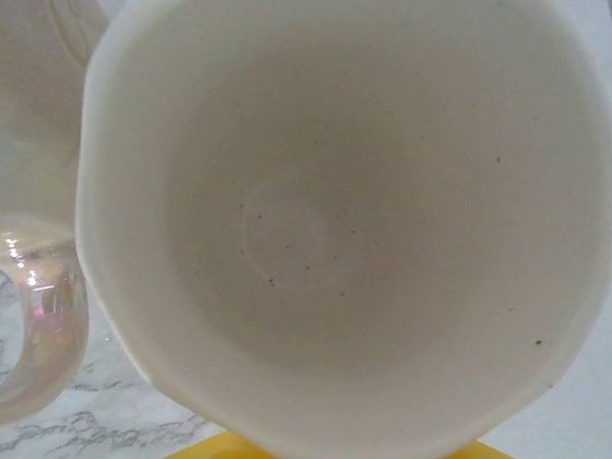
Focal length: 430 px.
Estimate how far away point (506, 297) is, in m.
0.079
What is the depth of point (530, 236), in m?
0.079
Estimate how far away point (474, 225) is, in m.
0.092
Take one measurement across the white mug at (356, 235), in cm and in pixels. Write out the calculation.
Real size ≈ 8.0 cm
Edge pixels: (77, 235), (611, 235)
Size in the image = 611 - 77 = 534 px
